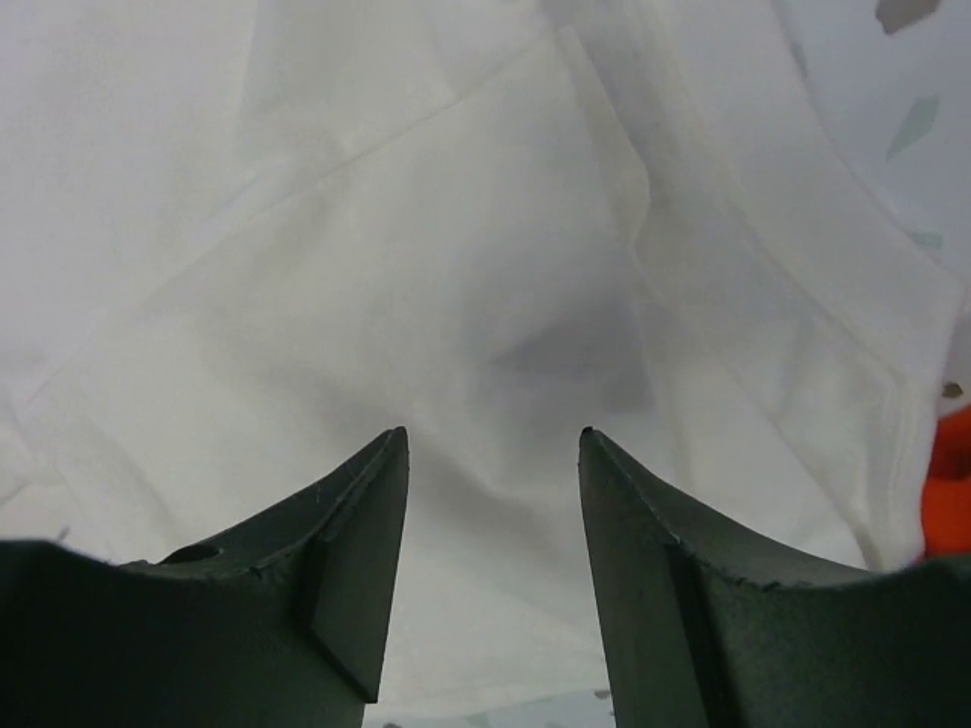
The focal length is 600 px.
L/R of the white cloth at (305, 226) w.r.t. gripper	Left.
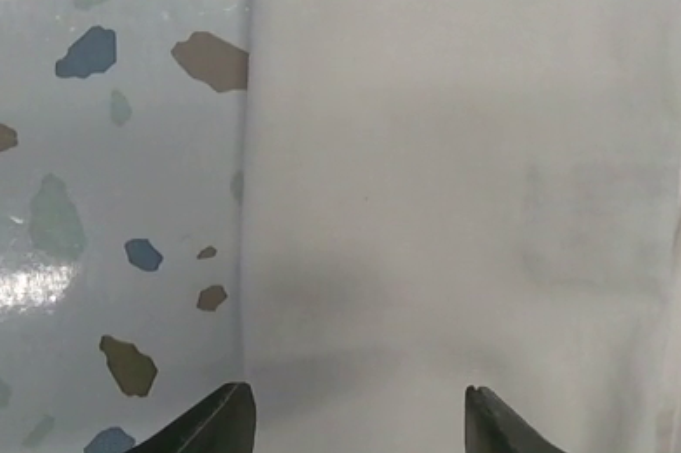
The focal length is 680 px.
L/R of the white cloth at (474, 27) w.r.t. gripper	Right.
